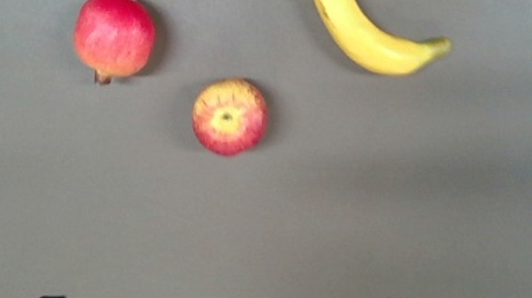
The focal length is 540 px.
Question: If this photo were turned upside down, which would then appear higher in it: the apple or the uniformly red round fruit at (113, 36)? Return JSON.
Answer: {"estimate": "the apple"}

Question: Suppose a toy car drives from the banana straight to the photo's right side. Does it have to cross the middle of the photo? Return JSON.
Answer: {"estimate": "no"}

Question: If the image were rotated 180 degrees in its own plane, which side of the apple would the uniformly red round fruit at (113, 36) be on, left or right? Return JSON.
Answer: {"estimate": "right"}

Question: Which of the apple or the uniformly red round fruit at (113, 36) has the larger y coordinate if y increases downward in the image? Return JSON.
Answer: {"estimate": "the apple"}

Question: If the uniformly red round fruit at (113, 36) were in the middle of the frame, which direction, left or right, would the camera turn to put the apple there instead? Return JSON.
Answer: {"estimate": "right"}

